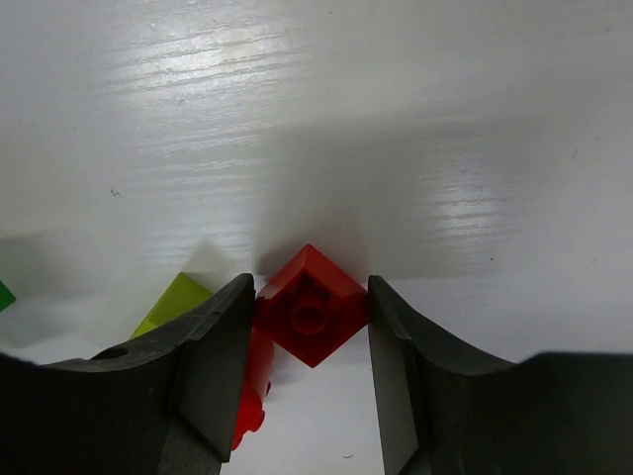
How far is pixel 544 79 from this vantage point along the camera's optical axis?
0.12 m

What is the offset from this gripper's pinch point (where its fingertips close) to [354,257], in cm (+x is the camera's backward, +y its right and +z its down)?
(-0.3, 1.7, -1.0)

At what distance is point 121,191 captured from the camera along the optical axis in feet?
0.47

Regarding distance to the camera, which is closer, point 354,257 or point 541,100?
point 541,100

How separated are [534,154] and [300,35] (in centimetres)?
8.7

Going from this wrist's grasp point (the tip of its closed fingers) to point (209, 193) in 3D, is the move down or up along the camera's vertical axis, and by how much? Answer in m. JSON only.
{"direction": "up", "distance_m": 0.034}

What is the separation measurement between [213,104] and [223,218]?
0.04 m

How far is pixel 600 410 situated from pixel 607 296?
0.15 metres

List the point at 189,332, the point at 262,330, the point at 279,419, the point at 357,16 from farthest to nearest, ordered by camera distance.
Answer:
the point at 279,419 > the point at 262,330 > the point at 357,16 > the point at 189,332

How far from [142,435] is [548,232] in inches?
5.64

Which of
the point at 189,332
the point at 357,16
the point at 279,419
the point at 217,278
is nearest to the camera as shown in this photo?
the point at 189,332

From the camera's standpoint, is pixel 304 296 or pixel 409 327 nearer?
pixel 409 327

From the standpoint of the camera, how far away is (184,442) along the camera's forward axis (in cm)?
7.7

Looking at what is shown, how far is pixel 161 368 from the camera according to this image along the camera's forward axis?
6.7 cm

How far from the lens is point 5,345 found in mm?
180

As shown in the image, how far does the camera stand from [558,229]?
0.470 feet

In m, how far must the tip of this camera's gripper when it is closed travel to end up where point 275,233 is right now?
0.02

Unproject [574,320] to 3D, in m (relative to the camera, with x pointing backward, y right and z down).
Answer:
(-0.161, 0.104, 0.036)

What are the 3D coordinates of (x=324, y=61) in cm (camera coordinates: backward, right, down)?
(-12.2, 0.0, -5.4)

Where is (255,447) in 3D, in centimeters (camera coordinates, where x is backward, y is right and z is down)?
(-20.4, -3.7, 11.3)

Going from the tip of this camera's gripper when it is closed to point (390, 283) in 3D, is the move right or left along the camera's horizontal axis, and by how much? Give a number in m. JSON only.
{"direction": "right", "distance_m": 0.032}

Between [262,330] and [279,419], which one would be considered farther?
[279,419]

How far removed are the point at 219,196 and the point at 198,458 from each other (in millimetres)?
87

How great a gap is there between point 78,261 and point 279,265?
0.08 m

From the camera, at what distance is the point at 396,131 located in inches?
5.13

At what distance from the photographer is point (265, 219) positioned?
14.6 centimetres

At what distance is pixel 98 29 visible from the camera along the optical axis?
0.395 ft
